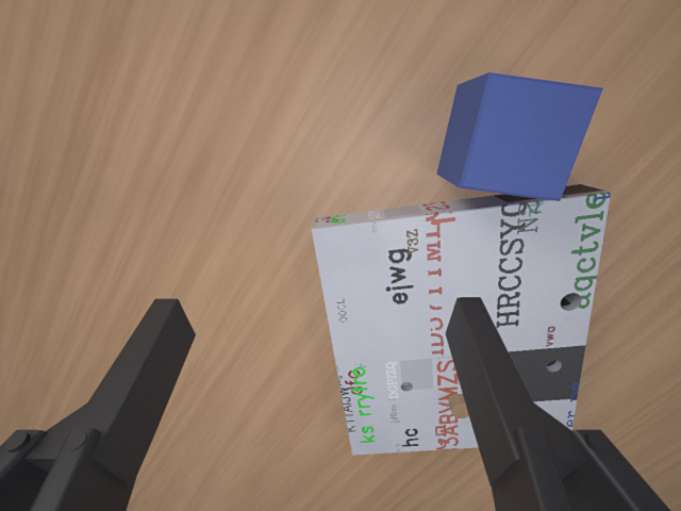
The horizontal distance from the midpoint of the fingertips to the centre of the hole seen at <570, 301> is 4.9 in.
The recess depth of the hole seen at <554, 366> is 0.2 in.
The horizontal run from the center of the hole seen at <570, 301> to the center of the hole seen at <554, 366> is 1.6 in.
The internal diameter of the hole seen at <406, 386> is 0.3 in.
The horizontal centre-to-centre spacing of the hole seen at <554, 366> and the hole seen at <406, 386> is 3.2 in.
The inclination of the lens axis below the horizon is 68 deg.
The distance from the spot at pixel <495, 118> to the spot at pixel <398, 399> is 6.1 in.
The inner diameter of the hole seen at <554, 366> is 0.3 in.
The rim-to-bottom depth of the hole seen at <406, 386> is 0.2 in.
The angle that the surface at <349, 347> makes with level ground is 0 deg.
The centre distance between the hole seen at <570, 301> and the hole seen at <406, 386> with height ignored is 3.8 in.
